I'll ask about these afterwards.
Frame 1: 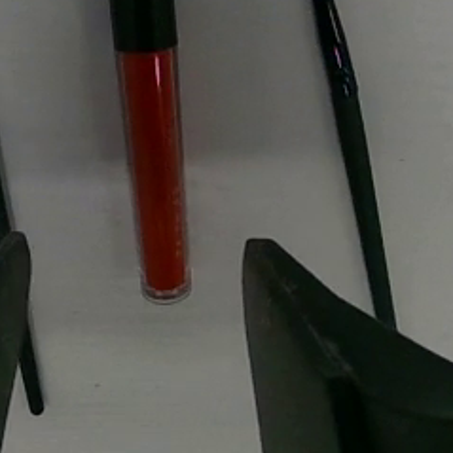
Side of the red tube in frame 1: left.
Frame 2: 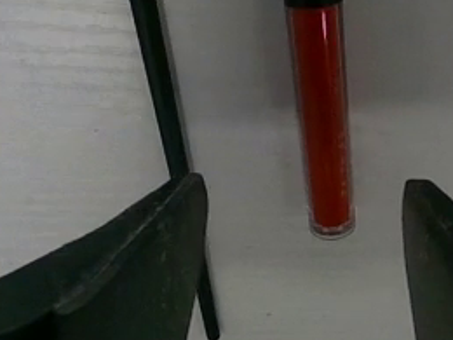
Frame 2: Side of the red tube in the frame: right.
